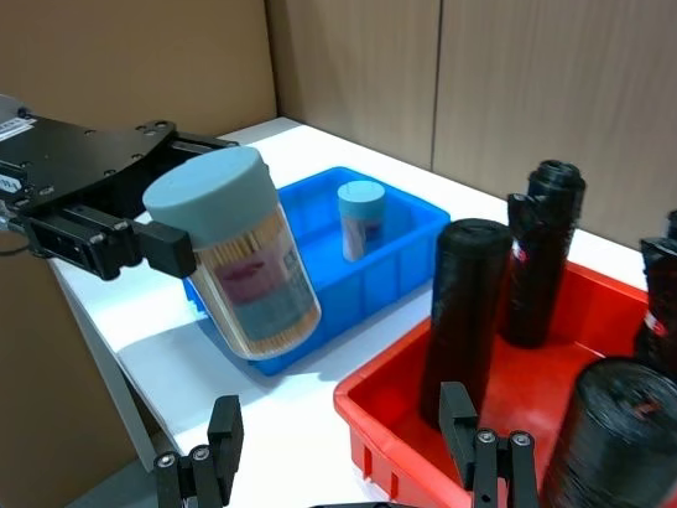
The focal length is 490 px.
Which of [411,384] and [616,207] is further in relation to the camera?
[616,207]

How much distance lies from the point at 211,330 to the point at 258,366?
7.9cm

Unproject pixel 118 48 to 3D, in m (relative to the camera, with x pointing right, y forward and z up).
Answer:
(-0.330, 0.718, 0.308)

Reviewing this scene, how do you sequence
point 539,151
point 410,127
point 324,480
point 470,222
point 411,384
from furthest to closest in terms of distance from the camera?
point 410,127, point 539,151, point 411,384, point 324,480, point 470,222

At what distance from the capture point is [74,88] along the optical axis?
2.300 ft

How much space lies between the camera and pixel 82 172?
0.204m

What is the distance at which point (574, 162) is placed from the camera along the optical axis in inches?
22.20

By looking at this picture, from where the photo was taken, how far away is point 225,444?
143mm

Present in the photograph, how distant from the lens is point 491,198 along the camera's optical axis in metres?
0.665

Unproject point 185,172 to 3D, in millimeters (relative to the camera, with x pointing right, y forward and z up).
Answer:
(-62, 196, 33)

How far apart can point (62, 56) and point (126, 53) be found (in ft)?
0.301

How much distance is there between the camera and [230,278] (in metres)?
0.188

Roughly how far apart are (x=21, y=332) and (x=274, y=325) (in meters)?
0.766

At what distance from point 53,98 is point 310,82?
410 millimetres

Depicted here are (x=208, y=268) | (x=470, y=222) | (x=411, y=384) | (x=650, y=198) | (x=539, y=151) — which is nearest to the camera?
(x=208, y=268)

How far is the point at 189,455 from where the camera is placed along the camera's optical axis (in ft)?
0.455

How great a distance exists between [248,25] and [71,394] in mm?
747

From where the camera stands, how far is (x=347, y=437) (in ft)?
1.198

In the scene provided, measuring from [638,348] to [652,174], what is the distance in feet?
0.825

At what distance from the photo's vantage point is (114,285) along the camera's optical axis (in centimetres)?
53.6

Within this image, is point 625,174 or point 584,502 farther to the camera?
point 625,174

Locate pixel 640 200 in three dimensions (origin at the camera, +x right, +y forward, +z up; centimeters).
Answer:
(32.5, 52.6, 5.8)

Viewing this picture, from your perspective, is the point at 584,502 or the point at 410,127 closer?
the point at 584,502
